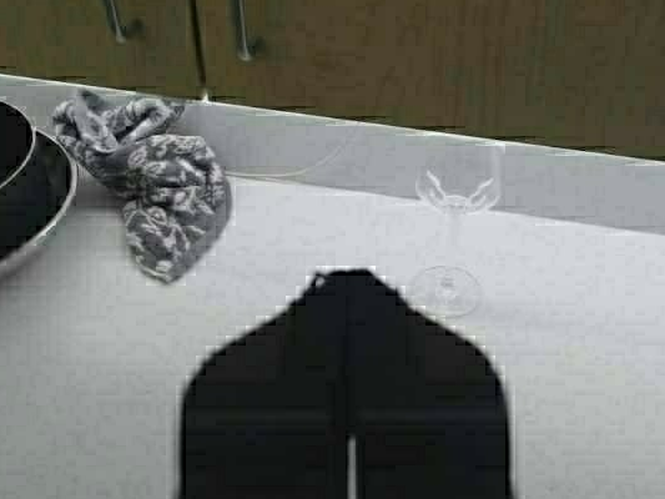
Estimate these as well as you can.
Prompt: What's the camera depth reading for point <428, 305>? No need to be exact.
Response: 77 cm

Prompt: How far does point <151, 366> lie from the point of view of this shot? No need to be exact.
Response: 72 cm

Prompt: dist point <623, 431> to point <594, 273>? No need to be exact.
Response: 19 cm

Prompt: How much is the distance from point <151, 366> to point <543, 328>? No need to be exact.
Response: 36 cm

Prompt: How far off is point <594, 273> from whoever took this picture? No need to be exact.
Response: 81 cm

Prompt: Give the depth of point <650, 436> relative to the camera. No need to be exact.
Response: 67 cm

Prompt: What is the depth value of point <623, 431>? No need to be exact.
Response: 67 cm

Prompt: Is point <126, 117> less than 200 cm out from the lens? (Y/N)
Response: Y

